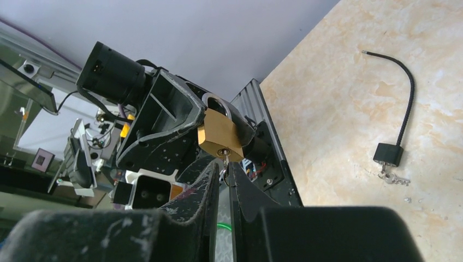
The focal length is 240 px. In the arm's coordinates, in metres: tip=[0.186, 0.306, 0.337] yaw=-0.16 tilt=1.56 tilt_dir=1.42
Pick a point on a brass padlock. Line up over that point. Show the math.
Brass padlock: at (217, 135)
Spot straight below the gripper: (409, 248)
Error right in the picture: about 0.001 m
Error up in the picture: about 0.019 m
Picture right, in the arm's axes = (cos(yaw), sin(yaw)) = (cos(-0.16), sin(-0.16)) = (0.987, -0.159)
Picture up, in the arm's axes = (-sin(yaw), cos(yaw)) = (0.159, 0.987)
Move = error right * picture right + error up * picture up = 0.001 * (0.987, -0.159) + 0.019 * (0.159, 0.987) = (0.004, 0.019) m
Target = tip + move = (0.186, 0.306) + (0.004, 0.019) = (0.190, 0.325) m
Distance to move = sqrt(0.004^2 + 0.019^2) = 0.019 m
Lined up to begin with (within 0.02 m)? 0.019 < 0.02, so yes
